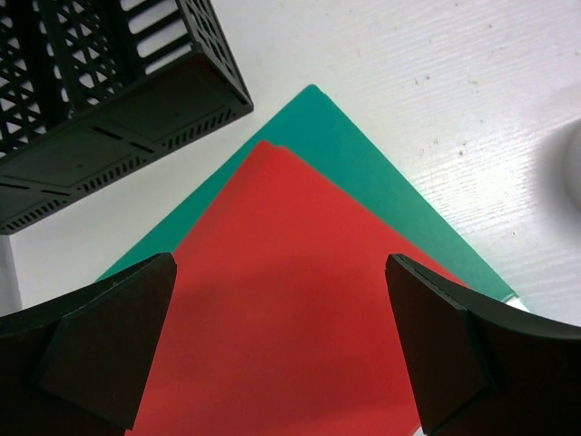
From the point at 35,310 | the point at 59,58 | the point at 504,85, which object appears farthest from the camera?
the point at 504,85

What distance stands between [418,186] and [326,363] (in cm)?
13.3

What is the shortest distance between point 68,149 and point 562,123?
1.042ft

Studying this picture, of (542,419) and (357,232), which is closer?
(542,419)

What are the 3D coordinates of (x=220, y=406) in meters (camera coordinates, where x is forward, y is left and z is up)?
(0.247, 0.051, -0.129)

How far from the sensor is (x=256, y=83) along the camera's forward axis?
275 mm

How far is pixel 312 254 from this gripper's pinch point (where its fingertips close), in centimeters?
9.7

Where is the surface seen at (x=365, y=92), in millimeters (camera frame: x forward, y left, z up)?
(255, -52, 94)

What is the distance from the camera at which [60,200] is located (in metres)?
0.29

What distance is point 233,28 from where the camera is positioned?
0.928ft

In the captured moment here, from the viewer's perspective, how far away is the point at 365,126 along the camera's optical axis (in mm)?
254

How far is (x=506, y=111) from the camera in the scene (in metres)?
0.23

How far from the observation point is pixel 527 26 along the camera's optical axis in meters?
0.23

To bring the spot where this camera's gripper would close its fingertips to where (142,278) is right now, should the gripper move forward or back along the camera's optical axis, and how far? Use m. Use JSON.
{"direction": "back", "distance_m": 0.031}

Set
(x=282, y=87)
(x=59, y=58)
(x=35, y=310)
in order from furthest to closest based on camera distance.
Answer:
1. (x=282, y=87)
2. (x=59, y=58)
3. (x=35, y=310)

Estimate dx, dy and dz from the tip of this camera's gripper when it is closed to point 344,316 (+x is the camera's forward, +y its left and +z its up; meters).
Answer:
(0.081, -0.039, -0.044)

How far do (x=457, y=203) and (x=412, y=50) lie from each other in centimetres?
11.3

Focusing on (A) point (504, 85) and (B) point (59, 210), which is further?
(B) point (59, 210)

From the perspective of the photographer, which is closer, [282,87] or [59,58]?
[59,58]

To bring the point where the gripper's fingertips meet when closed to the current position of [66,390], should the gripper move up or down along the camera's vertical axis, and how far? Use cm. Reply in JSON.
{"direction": "down", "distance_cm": 2.2}

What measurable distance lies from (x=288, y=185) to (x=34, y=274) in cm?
24.1

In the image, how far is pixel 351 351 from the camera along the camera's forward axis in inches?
8.84

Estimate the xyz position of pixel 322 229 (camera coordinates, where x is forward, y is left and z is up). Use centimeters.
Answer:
(24.6, -2.1, -0.5)

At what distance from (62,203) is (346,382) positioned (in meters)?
0.27

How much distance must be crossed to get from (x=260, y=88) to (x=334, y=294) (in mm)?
165

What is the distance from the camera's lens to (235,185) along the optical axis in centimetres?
26.9

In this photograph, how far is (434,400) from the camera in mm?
101
